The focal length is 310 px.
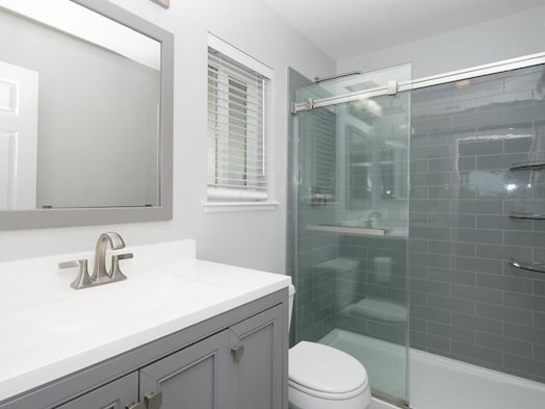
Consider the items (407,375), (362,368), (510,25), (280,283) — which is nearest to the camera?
(280,283)

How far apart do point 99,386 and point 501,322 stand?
8.47ft

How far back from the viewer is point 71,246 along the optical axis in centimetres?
111

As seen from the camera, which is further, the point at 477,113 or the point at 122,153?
the point at 477,113

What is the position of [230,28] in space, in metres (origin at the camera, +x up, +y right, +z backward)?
(1.01, -0.24, -1.76)

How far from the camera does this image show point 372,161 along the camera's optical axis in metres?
2.02

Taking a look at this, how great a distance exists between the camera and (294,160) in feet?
7.62

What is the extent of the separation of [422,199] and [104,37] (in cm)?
236

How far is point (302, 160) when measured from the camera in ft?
7.67

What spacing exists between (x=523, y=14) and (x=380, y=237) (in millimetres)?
1888

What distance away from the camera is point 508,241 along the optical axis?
2196mm

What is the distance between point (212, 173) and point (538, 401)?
7.97 feet

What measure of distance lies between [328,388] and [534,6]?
275cm

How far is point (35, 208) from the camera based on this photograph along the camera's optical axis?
3.38 ft

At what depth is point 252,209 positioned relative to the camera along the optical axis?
1.94 m

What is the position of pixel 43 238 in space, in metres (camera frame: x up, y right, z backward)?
(-0.11, -0.76, -1.04)

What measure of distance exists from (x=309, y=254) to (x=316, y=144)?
83 centimetres

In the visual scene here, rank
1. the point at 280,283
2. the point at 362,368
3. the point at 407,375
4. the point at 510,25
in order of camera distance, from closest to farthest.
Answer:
1. the point at 280,283
2. the point at 362,368
3. the point at 407,375
4. the point at 510,25

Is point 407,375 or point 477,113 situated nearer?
point 407,375

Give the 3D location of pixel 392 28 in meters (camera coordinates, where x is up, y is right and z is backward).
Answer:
(1.35, 0.92, -2.35)

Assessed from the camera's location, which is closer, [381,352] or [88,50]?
[88,50]

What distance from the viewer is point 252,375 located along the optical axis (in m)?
1.05

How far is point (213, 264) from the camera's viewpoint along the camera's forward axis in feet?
4.68
